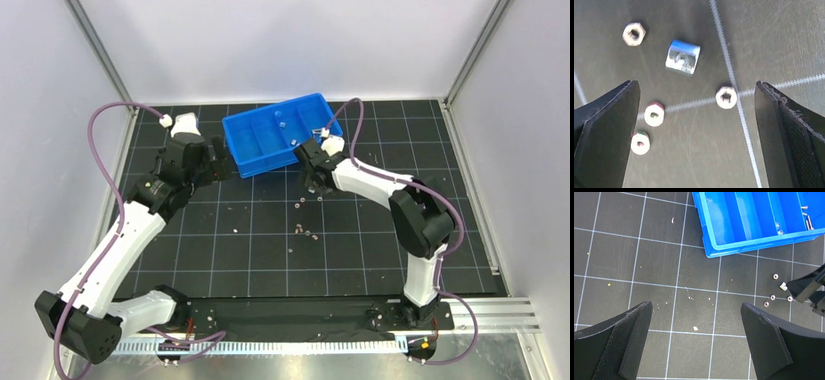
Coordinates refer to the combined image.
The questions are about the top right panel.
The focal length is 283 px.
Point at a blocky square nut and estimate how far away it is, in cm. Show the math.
Location: (683, 55)
Edge pixels: (668, 53), (697, 61)
Size in the image = √((697 − 668)² + (61 − 53)²) = 30 px
Real size ≈ 2.0 cm
Distance = focal length × real size ÷ size in the image = 283 × 2.0 ÷ 30 = 18.9 cm
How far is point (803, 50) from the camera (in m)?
0.180
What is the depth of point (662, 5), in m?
0.182
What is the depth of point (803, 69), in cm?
18.3
